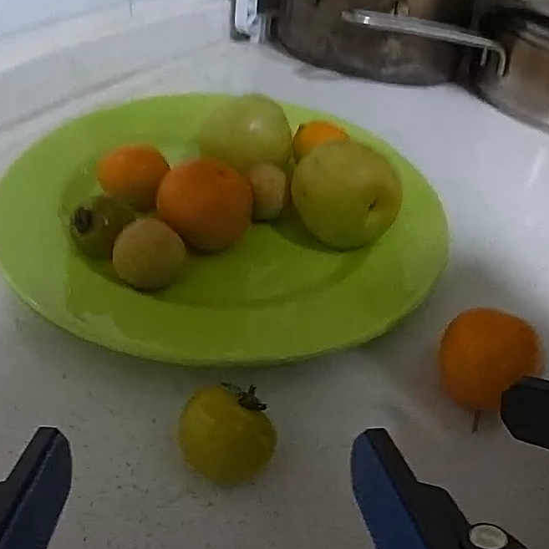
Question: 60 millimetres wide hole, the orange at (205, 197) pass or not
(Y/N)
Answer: Y

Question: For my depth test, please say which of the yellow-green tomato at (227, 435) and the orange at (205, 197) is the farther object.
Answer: orange

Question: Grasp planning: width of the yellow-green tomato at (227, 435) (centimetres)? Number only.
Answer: 2.7

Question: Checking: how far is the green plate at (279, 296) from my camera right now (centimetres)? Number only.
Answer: 20.6

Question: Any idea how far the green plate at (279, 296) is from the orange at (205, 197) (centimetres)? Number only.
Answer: 5.0

